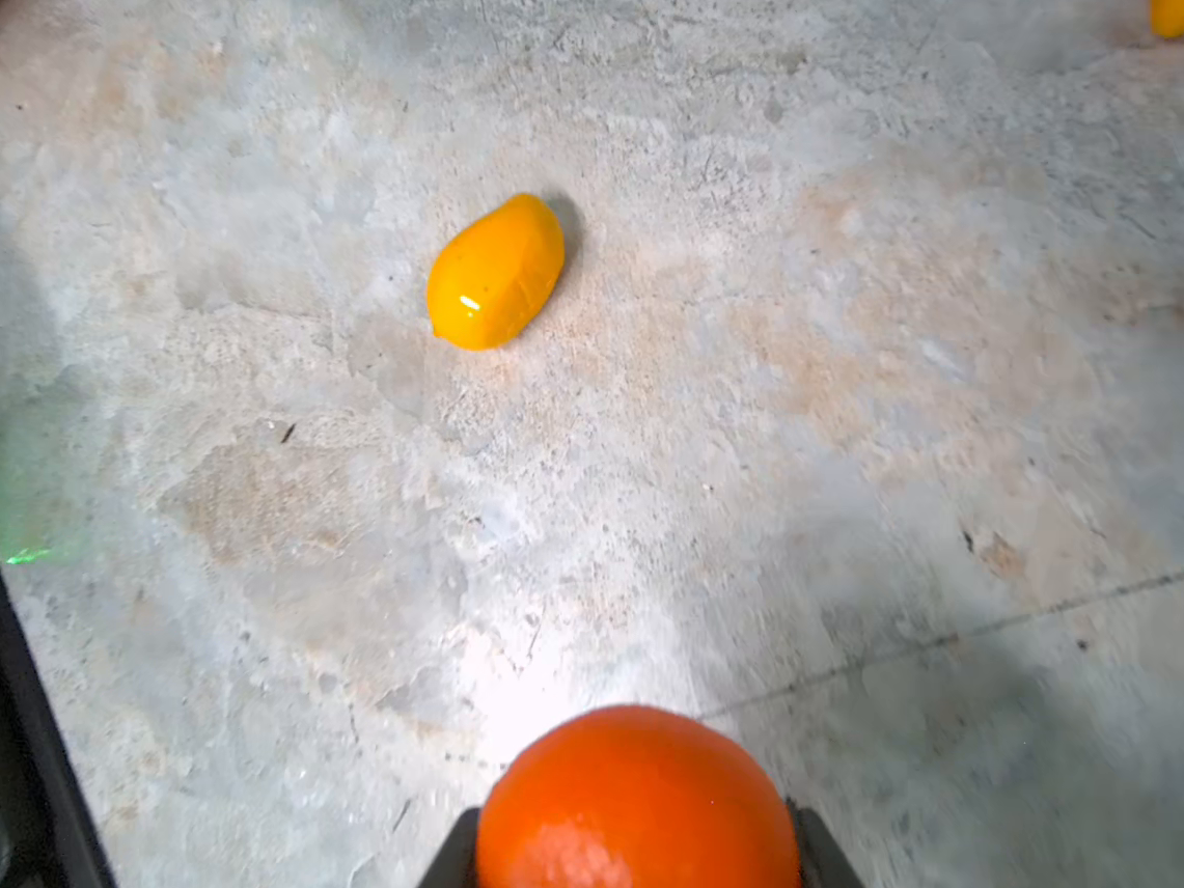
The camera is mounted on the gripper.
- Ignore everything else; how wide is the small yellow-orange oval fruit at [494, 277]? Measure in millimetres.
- 25 millimetres
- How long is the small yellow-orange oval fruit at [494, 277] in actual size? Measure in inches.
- 1.5 inches
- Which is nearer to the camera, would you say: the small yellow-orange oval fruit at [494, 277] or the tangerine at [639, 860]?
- The tangerine
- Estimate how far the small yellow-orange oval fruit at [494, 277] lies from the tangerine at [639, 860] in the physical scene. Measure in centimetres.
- 12.3 centimetres
